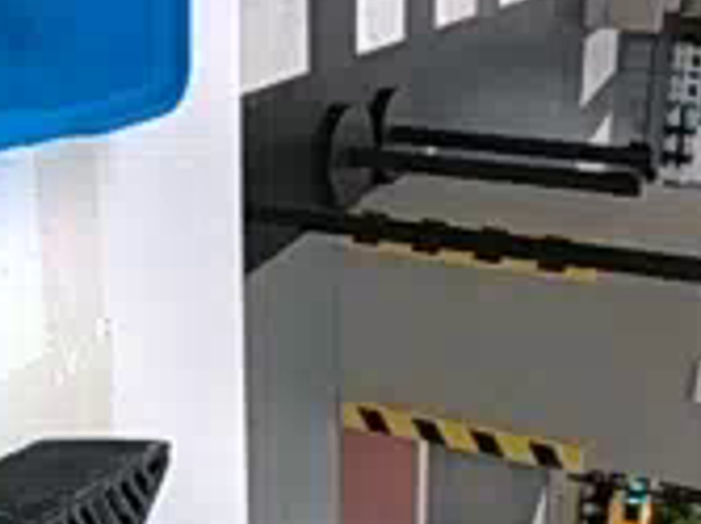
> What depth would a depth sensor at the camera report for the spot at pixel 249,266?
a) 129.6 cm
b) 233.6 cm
b
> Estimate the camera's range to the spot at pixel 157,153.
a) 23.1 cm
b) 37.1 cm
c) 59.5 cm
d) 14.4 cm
c
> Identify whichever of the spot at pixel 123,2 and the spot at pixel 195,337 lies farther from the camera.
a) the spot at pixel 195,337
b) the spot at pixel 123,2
a
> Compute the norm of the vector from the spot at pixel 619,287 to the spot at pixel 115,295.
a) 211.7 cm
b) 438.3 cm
a
